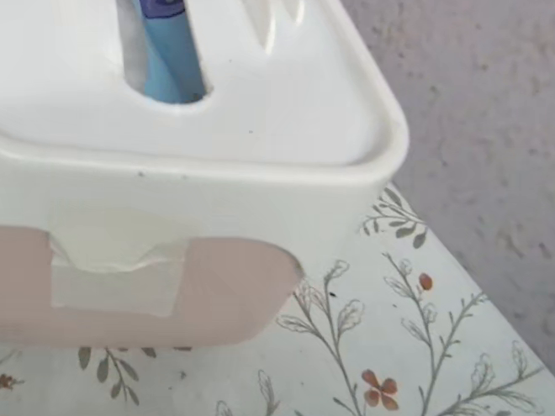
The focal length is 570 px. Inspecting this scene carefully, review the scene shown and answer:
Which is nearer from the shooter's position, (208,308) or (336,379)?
(208,308)

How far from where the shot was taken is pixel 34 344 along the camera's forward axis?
0.559 ft

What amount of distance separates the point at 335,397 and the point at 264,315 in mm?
45

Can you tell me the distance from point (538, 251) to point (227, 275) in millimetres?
206

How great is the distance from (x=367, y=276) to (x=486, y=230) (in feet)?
0.35

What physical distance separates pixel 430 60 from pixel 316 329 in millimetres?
174

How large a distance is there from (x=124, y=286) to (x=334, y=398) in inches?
3.68

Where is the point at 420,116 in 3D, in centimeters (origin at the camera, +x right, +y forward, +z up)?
(7.4, 34.6, 4.9)

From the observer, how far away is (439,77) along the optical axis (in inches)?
13.09

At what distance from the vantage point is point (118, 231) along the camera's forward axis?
0.13 m

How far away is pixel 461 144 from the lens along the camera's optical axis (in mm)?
332

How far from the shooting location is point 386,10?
0.35m

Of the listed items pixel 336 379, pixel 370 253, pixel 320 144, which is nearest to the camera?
pixel 320 144

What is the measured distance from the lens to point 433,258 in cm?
27.3

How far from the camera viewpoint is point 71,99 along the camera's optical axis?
0.408ft

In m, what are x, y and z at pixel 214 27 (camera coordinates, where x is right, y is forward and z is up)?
(-0.019, 0.168, 0.051)

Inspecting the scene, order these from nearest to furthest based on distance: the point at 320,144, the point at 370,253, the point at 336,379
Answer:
the point at 320,144
the point at 336,379
the point at 370,253

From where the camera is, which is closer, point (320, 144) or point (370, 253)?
point (320, 144)

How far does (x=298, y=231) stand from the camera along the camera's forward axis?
0.15m

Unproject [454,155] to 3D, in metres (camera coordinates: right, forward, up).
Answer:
(0.088, 0.336, 0.027)

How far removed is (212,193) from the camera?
128 millimetres

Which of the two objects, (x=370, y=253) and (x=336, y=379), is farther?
(x=370, y=253)

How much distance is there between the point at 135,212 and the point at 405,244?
17.0cm
